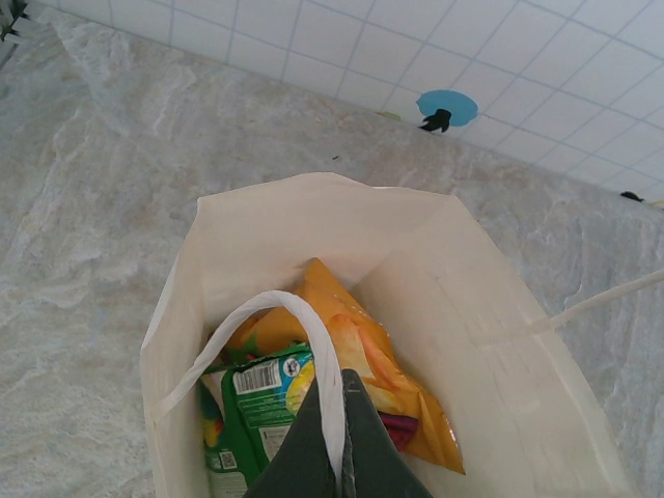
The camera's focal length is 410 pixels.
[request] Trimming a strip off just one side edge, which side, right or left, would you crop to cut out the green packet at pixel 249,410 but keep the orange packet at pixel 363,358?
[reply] Left.
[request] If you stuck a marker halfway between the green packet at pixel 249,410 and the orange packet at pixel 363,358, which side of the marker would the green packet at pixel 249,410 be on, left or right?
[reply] Left.
